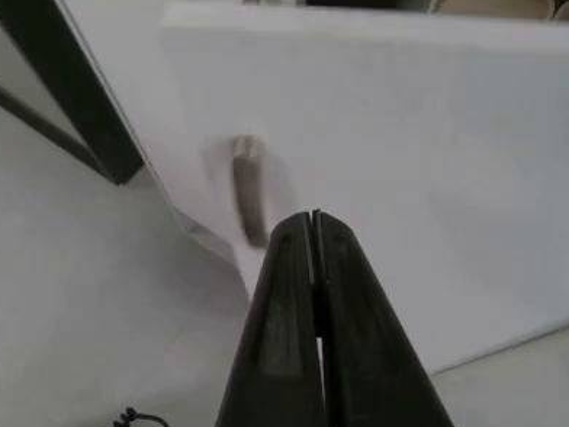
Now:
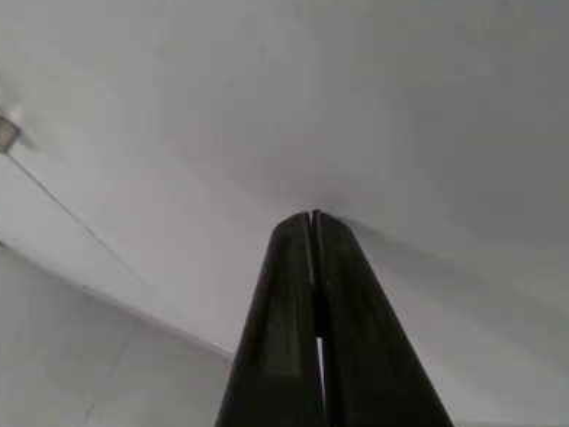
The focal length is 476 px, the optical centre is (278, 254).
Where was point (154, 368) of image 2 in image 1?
[240, 309]
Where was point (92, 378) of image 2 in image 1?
[188, 306]
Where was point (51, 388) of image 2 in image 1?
[154, 308]
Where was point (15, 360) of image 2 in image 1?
[128, 280]
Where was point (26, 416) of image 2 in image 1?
[130, 326]
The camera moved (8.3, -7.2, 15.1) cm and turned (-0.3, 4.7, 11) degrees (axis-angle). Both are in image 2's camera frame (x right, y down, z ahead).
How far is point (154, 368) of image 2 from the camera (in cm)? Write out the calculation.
In image 1: (240, 309)
Lens distortion: small
With the camera's turn undone = (240, 309) rotated by (0.3, -4.7, -11) degrees = (212, 317)
Shift in x = 212 − 154 = 58 px
Pixels from centre = 212 − 278 = -66 px
Depth = (focal length × move right − pixels from centre × move ahead) ÷ shift = (476 × 8.3 − (-66) × 15.1) ÷ 58 = (3950.8 − (-996.6)) ÷ 58 = 4947.4 ÷ 58 = 85.3 cm
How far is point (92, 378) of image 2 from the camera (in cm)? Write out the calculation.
In image 1: (188, 306)
Lens distortion: small
With the camera's turn undone = (188, 306) rotated by (0.3, -4.7, -11) degrees = (159, 325)
Shift in x = 159 − 92 = 67 px
Pixels from centre = 159 − 278 = -119 px
Depth = (focal length × move right − pixels from centre × move ahead) ÷ shift = (476 × 8.3 − (-119) × 15.1) ÷ 67 = (3950.8 − (-1796.9)) ÷ 67 = 5747.7 ÷ 67 = 85.8 cm
